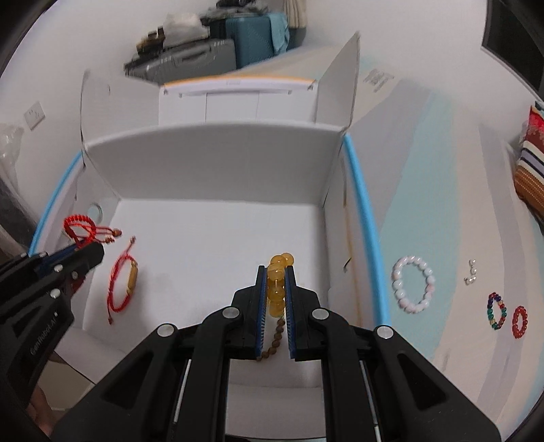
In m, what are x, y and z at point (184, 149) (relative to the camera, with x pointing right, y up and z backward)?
(-0.103, 0.080, -0.205)

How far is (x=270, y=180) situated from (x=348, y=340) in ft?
0.679

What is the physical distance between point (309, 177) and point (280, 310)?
0.528 feet

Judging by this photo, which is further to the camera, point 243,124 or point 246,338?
point 243,124

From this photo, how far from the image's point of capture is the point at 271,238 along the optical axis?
251mm

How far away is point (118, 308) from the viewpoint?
0.613ft

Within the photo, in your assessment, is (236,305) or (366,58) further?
(366,58)

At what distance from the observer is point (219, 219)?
0.864 feet

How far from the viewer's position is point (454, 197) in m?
0.317

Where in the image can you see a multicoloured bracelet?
(496,311)

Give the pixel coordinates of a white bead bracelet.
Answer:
(412, 285)

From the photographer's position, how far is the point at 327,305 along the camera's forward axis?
0.677ft

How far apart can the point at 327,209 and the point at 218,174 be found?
0.138 meters

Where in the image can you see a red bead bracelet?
(519, 322)

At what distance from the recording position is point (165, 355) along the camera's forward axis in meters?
0.049

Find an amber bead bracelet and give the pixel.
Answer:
(277, 282)

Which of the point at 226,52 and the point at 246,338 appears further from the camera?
the point at 226,52

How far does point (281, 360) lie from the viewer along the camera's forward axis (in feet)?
0.572

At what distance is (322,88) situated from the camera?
0.316m

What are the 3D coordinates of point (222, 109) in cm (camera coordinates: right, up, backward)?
(-11.1, 22.8, -37.2)

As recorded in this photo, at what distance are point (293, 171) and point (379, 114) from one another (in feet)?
1.522
